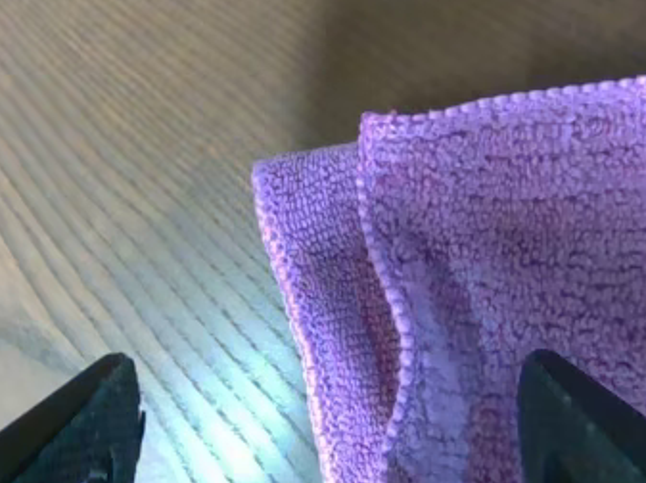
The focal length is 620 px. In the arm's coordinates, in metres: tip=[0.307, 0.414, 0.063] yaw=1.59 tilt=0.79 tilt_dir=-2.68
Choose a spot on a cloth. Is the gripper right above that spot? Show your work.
Cloth: pixel (633, 244)
Where the gripper would land: (367, 390)
Gap right in the picture ≈ 0.048 m
Gap up in the picture ≈ 0.027 m
Picture right, in the arm's axes = (cos(yaw), sin(yaw)) = (cos(1.59), sin(1.59)) = (-0.019, 1.000)
Picture up, in the arm's axes = (-sin(yaw), cos(yaw)) = (-1.000, -0.019)
Move = gap right * picture right + gap up * picture up = 0.048 * (-0.019, 1.000) + 0.027 * (-1.000, -0.019) = (-0.028, 0.047) m
Goal = tip + move = (0.307, 0.414) + (-0.028, 0.047) = (0.279, 0.461) m
Distance to move = sqrt((-0.028)^2 + 0.047^2) = 0.055 m
Lined up (within 0.02 m)? 0.055 >= 0.02, so no
